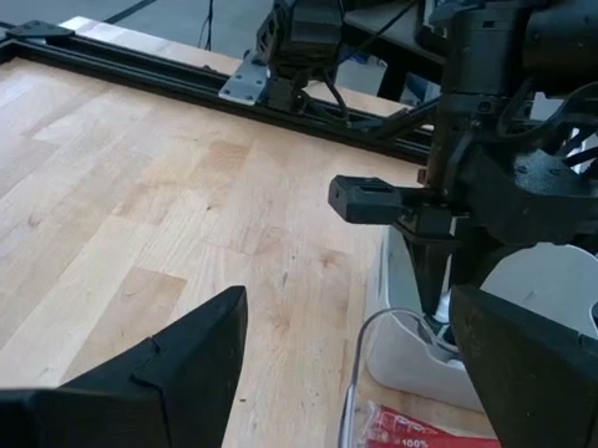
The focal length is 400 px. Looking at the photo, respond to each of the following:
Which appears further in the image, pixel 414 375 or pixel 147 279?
pixel 147 279

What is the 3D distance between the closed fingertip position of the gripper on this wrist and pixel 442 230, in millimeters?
161

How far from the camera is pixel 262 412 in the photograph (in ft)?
0.911

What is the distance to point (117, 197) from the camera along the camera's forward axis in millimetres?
400

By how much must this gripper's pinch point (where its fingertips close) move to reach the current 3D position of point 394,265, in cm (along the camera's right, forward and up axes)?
(6.1, 20.4, -1.2)

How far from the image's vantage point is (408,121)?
1.727 ft

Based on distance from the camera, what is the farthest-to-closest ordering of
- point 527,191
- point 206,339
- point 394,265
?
point 394,265 > point 527,191 > point 206,339

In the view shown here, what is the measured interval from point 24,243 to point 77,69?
12.45 inches

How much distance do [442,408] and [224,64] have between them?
0.566 meters

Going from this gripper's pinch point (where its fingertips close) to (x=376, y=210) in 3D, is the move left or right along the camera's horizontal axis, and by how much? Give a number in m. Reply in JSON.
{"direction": "right", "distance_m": 0.033}

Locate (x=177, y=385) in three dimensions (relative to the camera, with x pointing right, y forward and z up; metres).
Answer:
(-0.019, 0.065, -0.026)

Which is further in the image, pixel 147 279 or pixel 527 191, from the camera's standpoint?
pixel 147 279

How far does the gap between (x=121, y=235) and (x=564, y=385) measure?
365 mm

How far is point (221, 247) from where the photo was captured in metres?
0.379

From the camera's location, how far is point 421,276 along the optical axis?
27.4 cm

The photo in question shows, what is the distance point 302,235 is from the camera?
1.347ft

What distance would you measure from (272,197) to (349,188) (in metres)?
0.213

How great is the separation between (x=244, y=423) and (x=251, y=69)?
1.638ft

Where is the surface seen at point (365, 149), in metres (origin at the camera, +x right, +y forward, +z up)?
(0.092, 0.554, 0.102)

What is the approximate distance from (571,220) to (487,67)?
96 mm

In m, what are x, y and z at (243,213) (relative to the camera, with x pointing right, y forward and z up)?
(-0.057, 0.419, 0.011)

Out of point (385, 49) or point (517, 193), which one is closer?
point (517, 193)

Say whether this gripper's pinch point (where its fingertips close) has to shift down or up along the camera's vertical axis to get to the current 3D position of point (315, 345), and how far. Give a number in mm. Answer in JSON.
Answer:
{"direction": "down", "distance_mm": 77}

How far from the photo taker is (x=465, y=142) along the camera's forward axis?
23.4 cm

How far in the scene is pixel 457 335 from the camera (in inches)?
3.97

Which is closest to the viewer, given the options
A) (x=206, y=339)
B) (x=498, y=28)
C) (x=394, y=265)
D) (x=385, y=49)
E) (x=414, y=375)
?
(x=206, y=339)

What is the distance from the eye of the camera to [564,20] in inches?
7.33
